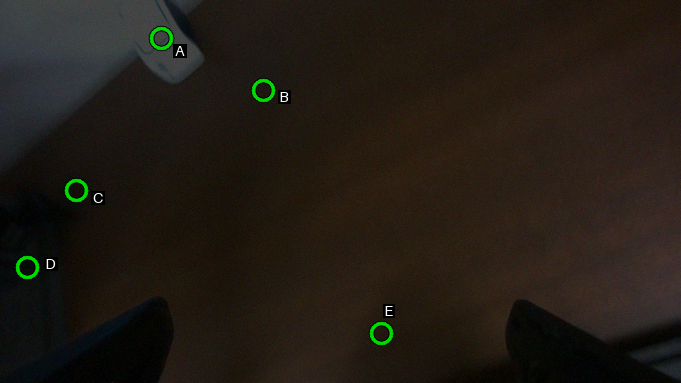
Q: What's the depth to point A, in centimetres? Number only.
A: 57.5
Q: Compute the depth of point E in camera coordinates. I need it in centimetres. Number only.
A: 40.3
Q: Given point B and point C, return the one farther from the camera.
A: point C
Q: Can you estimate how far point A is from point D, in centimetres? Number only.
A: 48.1
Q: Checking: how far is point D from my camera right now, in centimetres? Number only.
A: 62.3
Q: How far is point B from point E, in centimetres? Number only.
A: 39.3
